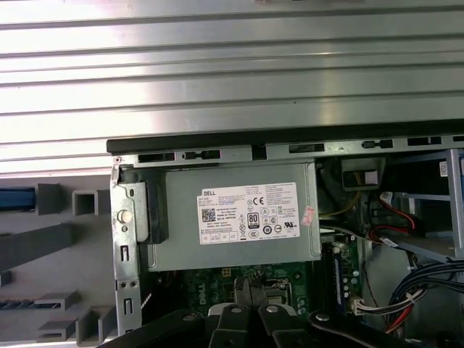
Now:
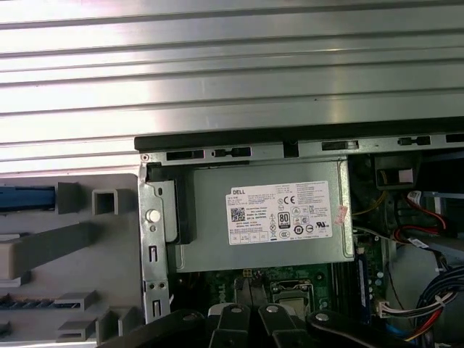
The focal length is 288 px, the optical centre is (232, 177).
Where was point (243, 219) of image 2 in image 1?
[213, 219]
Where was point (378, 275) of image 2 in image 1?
[354, 273]
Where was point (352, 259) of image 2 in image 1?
[319, 258]
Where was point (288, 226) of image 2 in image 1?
[257, 226]
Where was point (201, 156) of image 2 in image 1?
[172, 159]
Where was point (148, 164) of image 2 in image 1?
[120, 166]
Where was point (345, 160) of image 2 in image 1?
[312, 162]
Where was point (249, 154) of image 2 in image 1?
[218, 157]
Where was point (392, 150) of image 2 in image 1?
[358, 153]
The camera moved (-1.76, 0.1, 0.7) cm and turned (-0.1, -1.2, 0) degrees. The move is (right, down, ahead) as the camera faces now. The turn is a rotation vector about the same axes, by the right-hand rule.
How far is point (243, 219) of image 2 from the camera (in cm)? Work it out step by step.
Match in image 1: (213, 219)
Lens distortion: small
Corrected for the turn = (213, 219) rotated by (0.1, 1.2, 0) degrees = (219, 218)
Disparity in x = 219 - 243 = -24 px
Pixels from centre = 219 - 232 = -13 px
Depth = (focal length * move right - pixels from centre * move ahead) / disparity = (288 * (-1.76) - (-13) * 0.7) / (-24) = (-506.88 - (-9.1)) / (-24) = -497.78 / (-24) = 20.7 cm
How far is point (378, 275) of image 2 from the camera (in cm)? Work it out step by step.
Match in image 1: (354, 273)
Lens distortion: small
Corrected for the turn = (354, 273) rotated by (0.1, 1.2, 0) degrees = (361, 273)
Disparity in x = 361 - 378 = -17 px
Pixels from centre = 361 - 232 = 129 px
Depth = (focal length * move right - pixels from centre * move ahead) / disparity = (288 * (-1.76) - 129 * 0.7) / (-17) = (-506.88 - 90.3) / (-17) = -597.18 / (-17) = 35.1 cm
